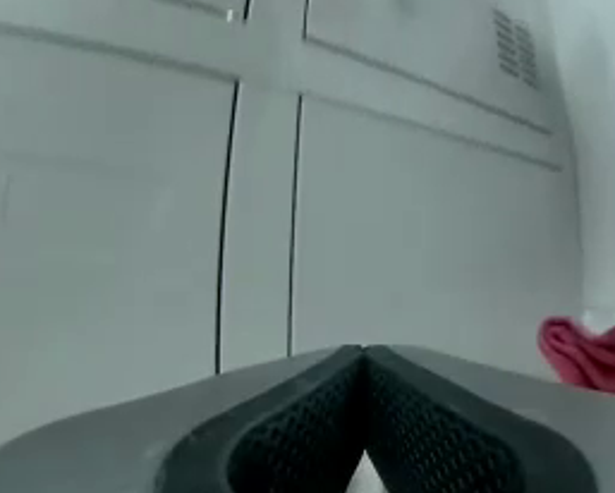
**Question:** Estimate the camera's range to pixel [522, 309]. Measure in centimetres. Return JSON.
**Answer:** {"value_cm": 23.9}

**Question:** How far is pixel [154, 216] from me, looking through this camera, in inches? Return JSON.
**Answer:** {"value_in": 5.3}

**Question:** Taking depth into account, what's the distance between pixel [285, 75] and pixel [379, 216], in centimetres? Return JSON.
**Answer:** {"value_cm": 8.4}

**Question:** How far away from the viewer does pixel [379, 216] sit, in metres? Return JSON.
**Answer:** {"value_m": 0.182}

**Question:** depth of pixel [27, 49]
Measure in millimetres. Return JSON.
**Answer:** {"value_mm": 109}

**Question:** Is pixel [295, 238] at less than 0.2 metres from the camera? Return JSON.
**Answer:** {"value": true}

